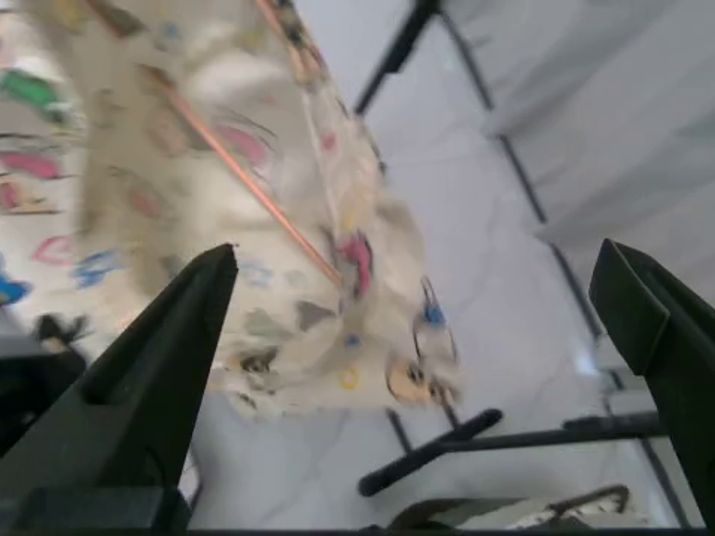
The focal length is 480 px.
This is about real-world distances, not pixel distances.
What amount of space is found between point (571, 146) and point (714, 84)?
40.0cm

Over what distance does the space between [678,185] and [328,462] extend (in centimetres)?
105.3

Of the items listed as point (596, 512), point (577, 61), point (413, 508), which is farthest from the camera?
point (577, 61)

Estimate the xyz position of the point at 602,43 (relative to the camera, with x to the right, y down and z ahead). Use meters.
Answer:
(0.636, -0.583, 1.222)

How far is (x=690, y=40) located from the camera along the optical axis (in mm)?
1068

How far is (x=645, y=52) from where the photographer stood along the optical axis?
116.3 centimetres

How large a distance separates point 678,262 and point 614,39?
0.593 m

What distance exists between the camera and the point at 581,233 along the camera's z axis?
1.373 meters

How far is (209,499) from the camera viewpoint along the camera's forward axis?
93.9 centimetres

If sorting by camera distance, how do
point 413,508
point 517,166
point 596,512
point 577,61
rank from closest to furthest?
point 596,512 < point 413,508 < point 577,61 < point 517,166

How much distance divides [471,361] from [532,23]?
102.7 cm

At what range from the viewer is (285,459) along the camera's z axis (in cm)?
100.6

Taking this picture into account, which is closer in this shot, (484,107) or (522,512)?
(522,512)

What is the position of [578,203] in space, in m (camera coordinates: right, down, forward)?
(0.653, -0.191, 1.400)

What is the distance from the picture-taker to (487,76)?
1.591 metres

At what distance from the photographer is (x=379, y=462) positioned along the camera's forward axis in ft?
3.501

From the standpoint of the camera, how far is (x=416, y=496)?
1.071m

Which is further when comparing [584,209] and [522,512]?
[584,209]

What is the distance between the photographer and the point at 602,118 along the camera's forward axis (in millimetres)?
1299

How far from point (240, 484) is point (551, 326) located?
0.921 m

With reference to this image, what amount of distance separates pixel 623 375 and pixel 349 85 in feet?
3.739

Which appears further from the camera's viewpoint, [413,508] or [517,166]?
[517,166]

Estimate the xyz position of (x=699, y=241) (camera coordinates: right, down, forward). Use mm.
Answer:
(831, -64, 1133)
